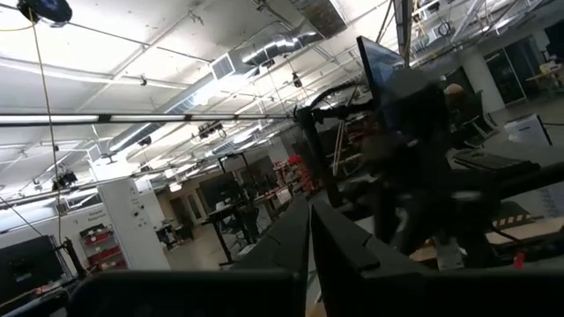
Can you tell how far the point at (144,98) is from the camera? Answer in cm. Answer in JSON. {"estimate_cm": 381.7}
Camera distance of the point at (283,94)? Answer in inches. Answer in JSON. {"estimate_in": 202.1}
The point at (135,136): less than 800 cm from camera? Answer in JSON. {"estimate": true}
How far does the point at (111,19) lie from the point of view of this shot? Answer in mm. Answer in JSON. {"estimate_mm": 2504}
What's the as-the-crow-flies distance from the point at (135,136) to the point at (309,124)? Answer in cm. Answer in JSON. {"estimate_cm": 412.1}
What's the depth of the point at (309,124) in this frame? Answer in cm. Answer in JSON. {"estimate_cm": 106.7}
